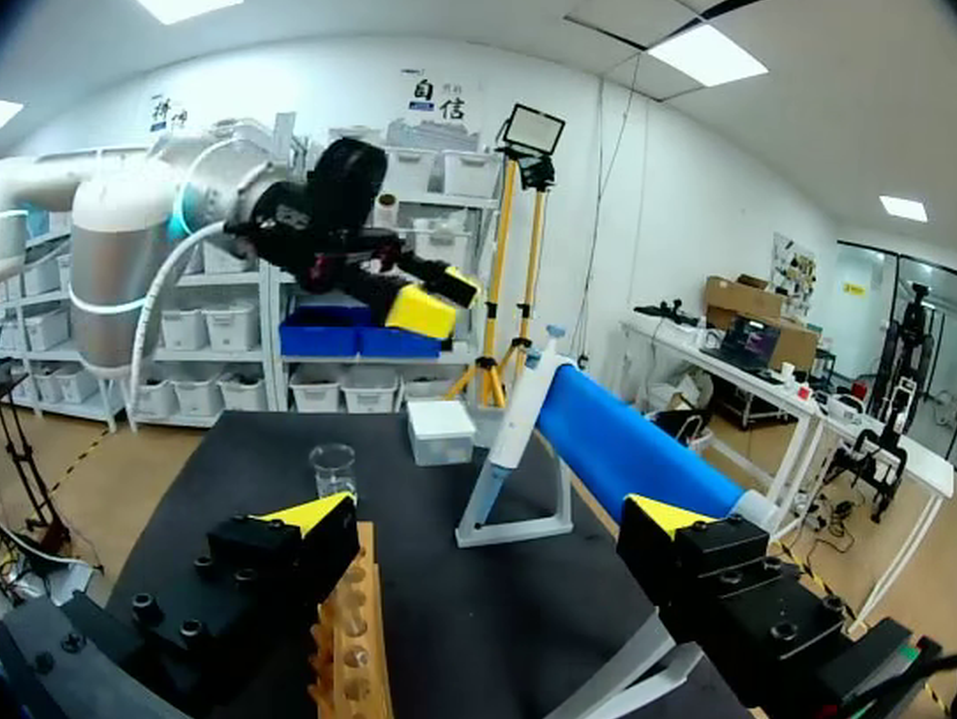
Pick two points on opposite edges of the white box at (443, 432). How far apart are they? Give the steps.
Physical span ~ 11.3 cm
Opposite edges: (408, 432), (475, 432)
Apparent span = 475 - 408 = 67 px
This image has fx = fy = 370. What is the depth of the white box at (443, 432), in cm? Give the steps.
Distance = focal length * physical span / apparent span = 370 * 11.3 / 67 = 62.4 cm
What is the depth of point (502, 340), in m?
2.524
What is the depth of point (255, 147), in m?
1.438
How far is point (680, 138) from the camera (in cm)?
241.8
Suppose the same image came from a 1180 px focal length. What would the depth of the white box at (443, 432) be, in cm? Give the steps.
Distance = focal length * physical span / apparent span = 1180 * 11.3 / 67 = 199.0 cm
